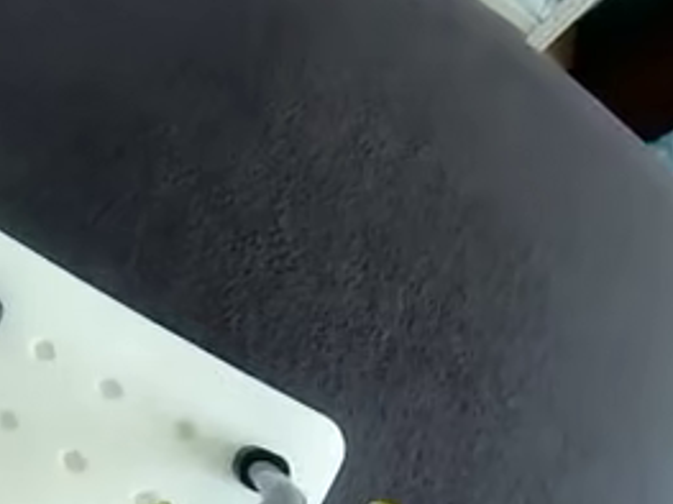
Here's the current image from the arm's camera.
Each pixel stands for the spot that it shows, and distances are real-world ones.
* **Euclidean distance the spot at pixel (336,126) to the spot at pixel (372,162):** 1.6 centimetres
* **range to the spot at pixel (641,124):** 134.2 centimetres
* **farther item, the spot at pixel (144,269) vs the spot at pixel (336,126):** The spot at pixel (336,126)
